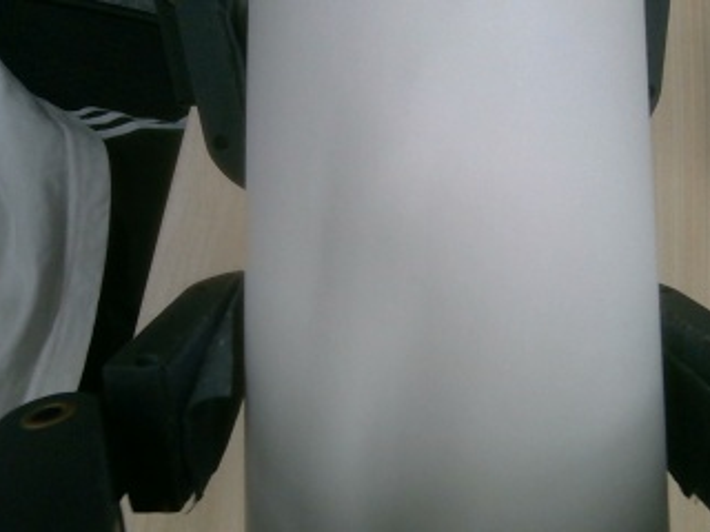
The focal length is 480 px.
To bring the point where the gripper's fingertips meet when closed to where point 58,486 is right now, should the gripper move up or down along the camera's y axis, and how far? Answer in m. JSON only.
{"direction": "down", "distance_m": 0.017}

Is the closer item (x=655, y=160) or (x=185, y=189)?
(x=185, y=189)

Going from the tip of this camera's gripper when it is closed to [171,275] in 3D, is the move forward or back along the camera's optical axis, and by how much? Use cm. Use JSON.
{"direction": "forward", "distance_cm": 5.6}

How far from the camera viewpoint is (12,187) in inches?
9.34

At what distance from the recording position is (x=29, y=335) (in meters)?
0.23

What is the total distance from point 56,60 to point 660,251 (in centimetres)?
39.3

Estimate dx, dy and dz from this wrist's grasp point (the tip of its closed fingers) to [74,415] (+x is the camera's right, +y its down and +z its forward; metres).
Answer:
(-0.051, 0.013, -0.048)

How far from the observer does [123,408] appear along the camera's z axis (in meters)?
0.06

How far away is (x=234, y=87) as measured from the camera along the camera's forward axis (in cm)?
9.5

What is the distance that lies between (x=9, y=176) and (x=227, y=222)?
139 mm

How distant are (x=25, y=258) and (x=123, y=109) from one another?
153 millimetres

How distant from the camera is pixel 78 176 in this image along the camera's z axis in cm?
25.3

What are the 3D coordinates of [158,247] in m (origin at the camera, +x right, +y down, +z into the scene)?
(-0.067, -0.007, 0.169)

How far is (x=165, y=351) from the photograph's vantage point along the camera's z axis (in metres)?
0.07

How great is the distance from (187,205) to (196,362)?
114 mm

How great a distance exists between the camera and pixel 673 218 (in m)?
0.20

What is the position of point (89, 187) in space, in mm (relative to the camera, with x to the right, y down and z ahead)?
(-136, -41, 254)

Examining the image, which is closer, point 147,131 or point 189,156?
point 189,156

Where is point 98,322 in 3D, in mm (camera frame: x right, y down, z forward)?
(-129, 28, 249)

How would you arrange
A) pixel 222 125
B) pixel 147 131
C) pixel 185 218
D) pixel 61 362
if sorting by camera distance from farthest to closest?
pixel 147 131 > pixel 61 362 > pixel 185 218 > pixel 222 125

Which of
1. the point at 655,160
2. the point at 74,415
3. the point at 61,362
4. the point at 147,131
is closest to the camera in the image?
the point at 74,415

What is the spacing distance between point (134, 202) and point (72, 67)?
0.484 ft

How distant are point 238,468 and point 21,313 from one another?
0.14 m

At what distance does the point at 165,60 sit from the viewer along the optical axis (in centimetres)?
35.6

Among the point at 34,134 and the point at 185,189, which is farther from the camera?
the point at 34,134

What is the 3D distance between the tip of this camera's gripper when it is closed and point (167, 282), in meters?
0.10

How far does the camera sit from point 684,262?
201 millimetres
